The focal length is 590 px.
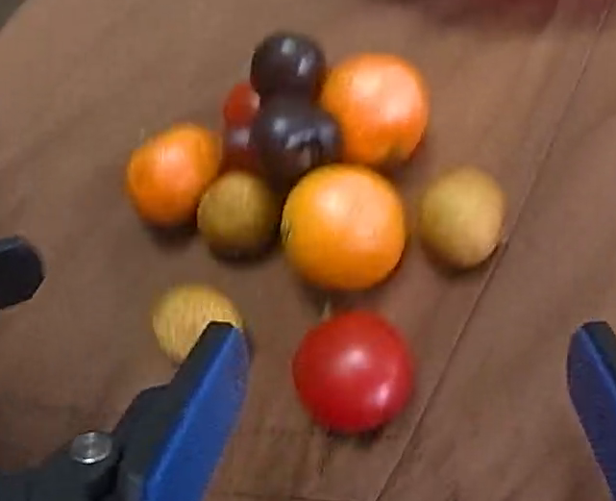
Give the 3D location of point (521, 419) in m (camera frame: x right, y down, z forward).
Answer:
(0.055, 0.046, 0.146)

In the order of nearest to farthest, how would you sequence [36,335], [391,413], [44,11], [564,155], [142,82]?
[391,413]
[564,155]
[36,335]
[142,82]
[44,11]

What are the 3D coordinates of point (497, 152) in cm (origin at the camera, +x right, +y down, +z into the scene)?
(6.5, -3.4, 19.5)

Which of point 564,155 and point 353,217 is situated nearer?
point 353,217

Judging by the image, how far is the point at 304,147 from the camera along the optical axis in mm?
166

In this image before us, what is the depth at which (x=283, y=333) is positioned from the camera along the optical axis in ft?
0.594

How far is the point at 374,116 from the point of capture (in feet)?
0.591

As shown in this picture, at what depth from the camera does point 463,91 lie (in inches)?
8.42

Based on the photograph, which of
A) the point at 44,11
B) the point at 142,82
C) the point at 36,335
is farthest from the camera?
the point at 44,11

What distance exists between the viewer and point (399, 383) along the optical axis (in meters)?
0.143

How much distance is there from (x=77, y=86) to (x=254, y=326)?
18.6cm

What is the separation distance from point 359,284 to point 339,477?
5.5 centimetres

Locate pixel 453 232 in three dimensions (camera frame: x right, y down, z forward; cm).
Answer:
(4.0, -0.5, 16.2)

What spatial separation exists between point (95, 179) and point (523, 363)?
7.34 inches

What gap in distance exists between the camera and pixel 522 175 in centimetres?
18.7

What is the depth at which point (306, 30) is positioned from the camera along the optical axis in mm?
261

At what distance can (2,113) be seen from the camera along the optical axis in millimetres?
303

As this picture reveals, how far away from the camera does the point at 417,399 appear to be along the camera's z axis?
0.157m

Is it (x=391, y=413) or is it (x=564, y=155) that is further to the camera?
(x=564, y=155)

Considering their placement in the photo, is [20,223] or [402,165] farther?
[20,223]

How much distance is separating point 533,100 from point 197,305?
0.140m

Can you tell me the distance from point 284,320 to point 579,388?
10.1cm
